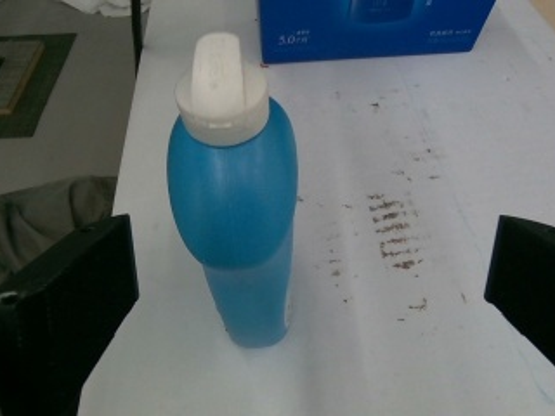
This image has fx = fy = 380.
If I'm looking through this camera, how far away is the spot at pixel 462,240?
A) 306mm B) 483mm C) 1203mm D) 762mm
A)
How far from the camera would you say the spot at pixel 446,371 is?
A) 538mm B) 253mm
B)
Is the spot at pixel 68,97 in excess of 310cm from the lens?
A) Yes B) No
B)
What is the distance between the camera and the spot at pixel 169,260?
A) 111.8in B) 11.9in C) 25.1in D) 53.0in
B)
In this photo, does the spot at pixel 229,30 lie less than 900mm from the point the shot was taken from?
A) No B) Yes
B)
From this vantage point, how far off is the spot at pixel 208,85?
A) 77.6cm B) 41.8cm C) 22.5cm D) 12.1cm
D)
